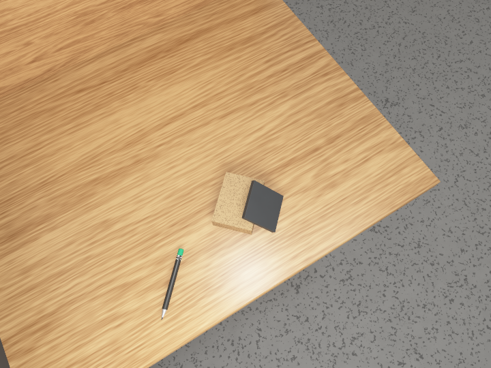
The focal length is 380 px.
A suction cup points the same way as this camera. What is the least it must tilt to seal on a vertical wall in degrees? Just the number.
68
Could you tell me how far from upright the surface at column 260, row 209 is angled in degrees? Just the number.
52
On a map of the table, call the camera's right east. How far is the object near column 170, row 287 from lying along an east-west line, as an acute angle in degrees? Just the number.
78
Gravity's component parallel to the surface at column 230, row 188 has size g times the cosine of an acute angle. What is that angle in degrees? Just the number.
90
